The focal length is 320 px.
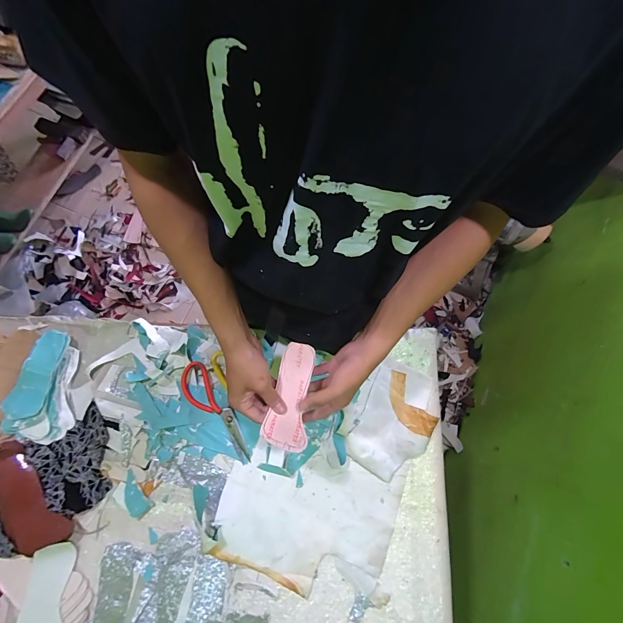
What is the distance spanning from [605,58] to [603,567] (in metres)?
0.744

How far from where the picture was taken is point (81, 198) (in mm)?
1653

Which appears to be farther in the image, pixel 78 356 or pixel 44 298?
pixel 44 298

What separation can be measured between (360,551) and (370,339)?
40.3 cm

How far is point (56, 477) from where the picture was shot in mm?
584

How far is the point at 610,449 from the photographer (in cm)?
60.6

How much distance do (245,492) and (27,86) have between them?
1.337 metres

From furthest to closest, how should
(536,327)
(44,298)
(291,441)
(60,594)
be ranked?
(44,298) > (536,327) > (60,594) > (291,441)

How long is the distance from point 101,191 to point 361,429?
173.3 cm

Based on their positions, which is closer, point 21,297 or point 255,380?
point 255,380

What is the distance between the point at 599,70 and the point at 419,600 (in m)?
0.722

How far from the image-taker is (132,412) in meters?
0.624

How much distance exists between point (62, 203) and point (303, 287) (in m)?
1.839

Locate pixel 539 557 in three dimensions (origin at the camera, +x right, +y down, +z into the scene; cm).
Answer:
(47.3, 50.8, 65.0)

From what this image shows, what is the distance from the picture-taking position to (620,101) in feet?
0.694

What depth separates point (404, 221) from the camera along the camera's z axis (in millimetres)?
279

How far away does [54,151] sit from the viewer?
1.406 meters

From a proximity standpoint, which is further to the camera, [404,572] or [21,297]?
[21,297]

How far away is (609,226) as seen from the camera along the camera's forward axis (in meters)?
0.869

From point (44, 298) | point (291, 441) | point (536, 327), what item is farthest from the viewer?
point (44, 298)

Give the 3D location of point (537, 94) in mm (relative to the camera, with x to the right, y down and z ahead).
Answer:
(135, -129, 189)

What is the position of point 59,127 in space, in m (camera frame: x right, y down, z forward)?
(-1.036, -0.757, 1.368)

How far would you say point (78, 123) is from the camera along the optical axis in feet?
4.513
